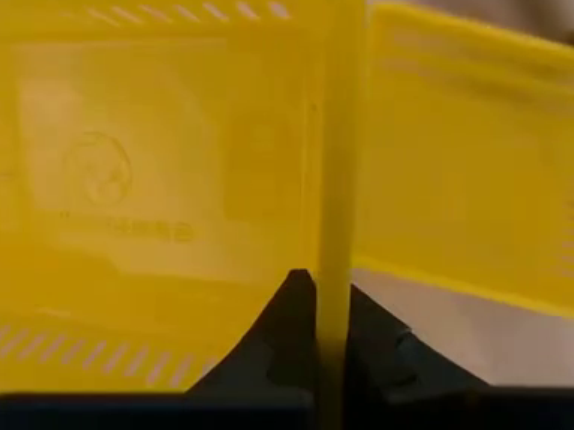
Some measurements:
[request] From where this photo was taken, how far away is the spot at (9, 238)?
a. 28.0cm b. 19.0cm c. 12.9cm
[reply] b
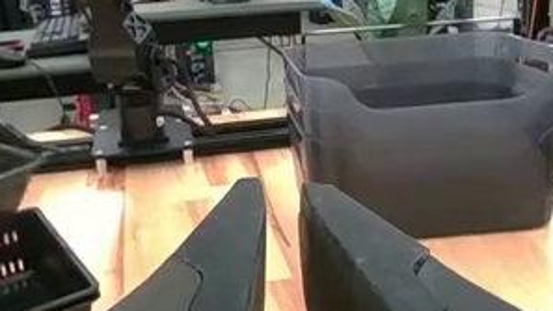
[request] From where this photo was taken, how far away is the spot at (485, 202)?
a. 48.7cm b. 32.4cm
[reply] a
